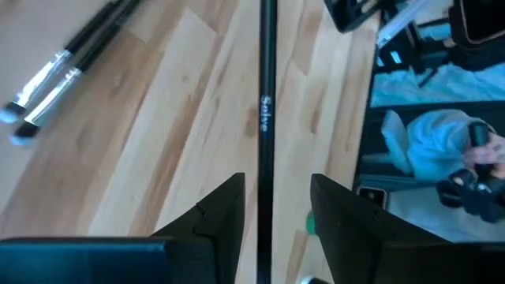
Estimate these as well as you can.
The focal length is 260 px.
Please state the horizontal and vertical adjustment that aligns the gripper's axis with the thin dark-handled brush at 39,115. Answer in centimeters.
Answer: 13.2 cm to the left; 2.2 cm up
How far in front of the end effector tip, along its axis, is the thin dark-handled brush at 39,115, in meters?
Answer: 0.043 m
